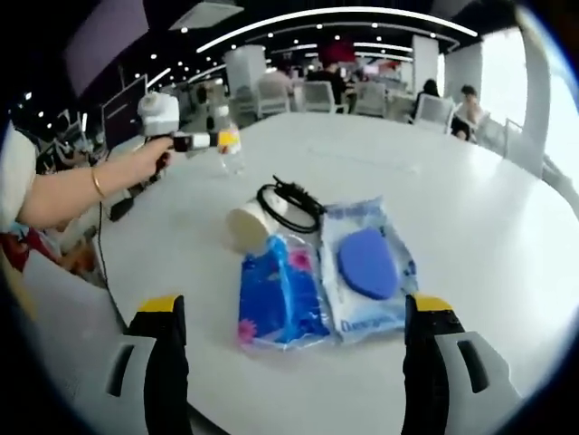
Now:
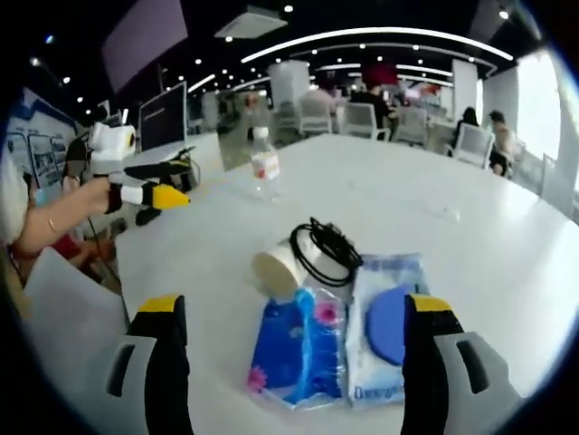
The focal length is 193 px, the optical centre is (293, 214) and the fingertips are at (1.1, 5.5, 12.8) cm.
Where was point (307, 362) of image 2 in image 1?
[289, 302]
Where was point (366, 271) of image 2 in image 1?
[331, 219]
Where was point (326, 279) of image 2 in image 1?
[294, 227]
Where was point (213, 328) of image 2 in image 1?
[198, 292]
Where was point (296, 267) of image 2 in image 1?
[265, 218]
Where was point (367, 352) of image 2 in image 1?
[346, 289]
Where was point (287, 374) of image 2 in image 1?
[273, 320]
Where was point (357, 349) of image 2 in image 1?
[335, 286]
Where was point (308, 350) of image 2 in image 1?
[289, 292]
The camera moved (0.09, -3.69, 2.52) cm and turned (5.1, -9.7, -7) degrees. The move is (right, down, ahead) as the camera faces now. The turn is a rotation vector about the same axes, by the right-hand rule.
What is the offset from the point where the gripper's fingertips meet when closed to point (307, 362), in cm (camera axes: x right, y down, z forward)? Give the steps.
In image 1: (289, 302)
Lens distortion: too large to triangulate
Depth by eye ≈ 13.9 cm
Right of the camera ≈ 1.3 cm
Down from the camera ≈ 13.7 cm
Offset = (right, down, depth) − fingertips = (1.3, 13.7, 13.9) − (1.1, 5.5, 12.8) = (0.2, 8.2, 1.1) cm
Between the fingers? no
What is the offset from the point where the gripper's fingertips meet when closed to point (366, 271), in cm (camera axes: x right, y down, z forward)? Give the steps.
In image 1: (331, 219)
Lens distortion: too large to triangulate
Depth by eye ≈ 25.0 cm
Right of the camera ≈ 10.4 cm
Down from the camera ≈ 8.1 cm
Offset = (right, down, depth) − fingertips = (10.4, 8.1, 25.0) − (1.1, 5.5, 12.8) = (9.3, 2.6, 12.2) cm
Between the fingers? no
